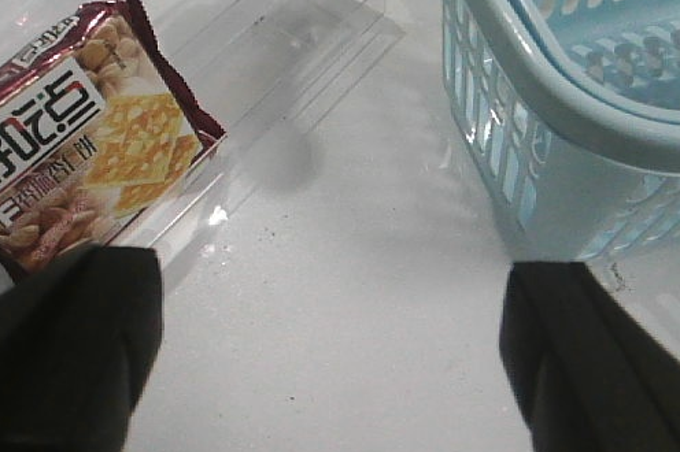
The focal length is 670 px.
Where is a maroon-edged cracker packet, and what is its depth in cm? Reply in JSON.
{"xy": [43, 162], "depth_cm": 34.2}
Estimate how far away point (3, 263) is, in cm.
35.2
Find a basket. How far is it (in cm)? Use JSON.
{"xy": [612, 10], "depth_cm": 48.0}
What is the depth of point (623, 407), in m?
0.075
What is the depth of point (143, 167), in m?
0.391
